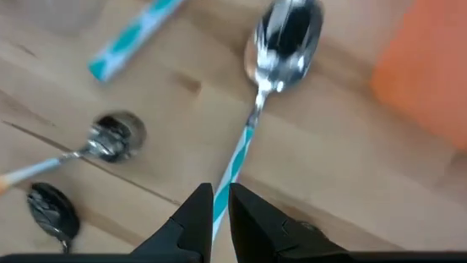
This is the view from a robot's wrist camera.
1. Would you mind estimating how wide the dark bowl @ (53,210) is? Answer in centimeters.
Roughly 2.7cm.
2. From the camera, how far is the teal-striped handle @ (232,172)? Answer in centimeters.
I'd say 19.2cm.
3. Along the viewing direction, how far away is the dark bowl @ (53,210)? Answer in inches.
The camera is 7.6in from the dark bowl @ (53,210).
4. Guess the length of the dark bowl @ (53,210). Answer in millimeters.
Probably 49mm.
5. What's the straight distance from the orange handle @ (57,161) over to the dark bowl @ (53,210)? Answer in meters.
Approximately 0.036m.
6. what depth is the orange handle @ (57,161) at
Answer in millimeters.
Somewhere near 203mm.
